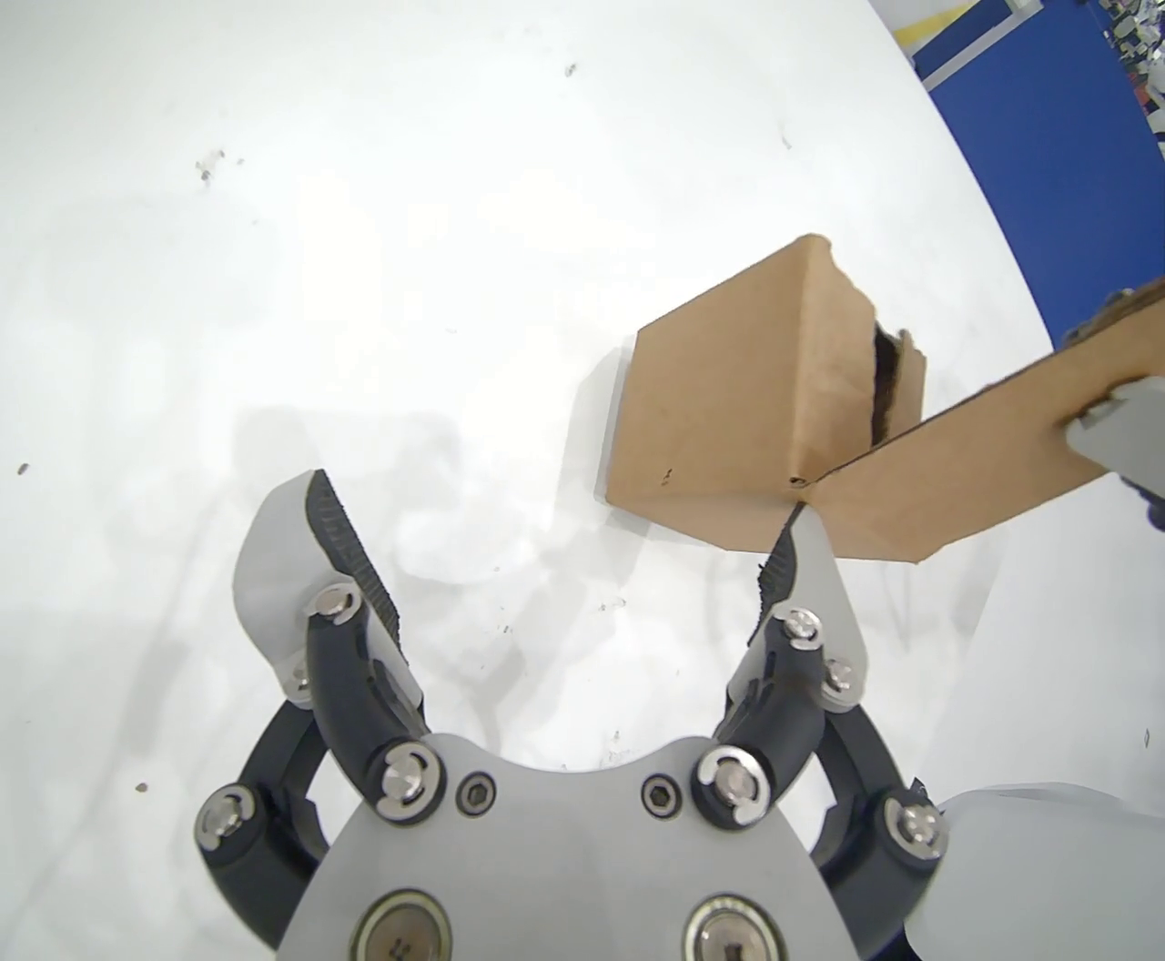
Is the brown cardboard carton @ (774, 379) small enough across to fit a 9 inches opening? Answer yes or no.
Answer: yes
